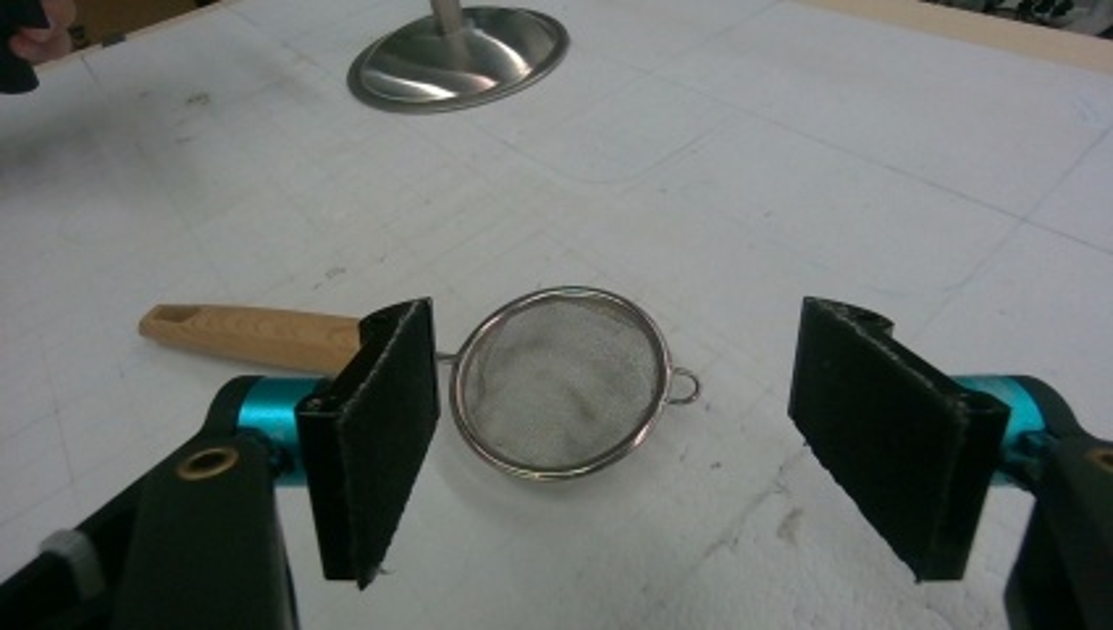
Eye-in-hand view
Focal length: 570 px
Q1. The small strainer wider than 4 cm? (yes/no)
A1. yes

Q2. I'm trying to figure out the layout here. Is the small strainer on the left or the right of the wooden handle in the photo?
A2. right

